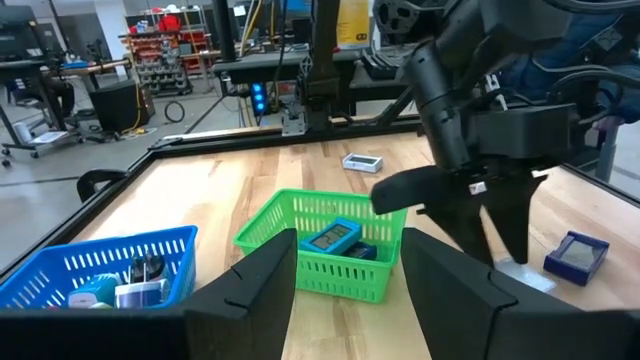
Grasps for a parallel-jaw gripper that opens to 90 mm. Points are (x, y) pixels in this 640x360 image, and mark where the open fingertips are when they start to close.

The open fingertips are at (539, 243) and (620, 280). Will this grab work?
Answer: Yes

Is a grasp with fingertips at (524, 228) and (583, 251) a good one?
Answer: No

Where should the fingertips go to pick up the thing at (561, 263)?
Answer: [[543, 247], [613, 275]]

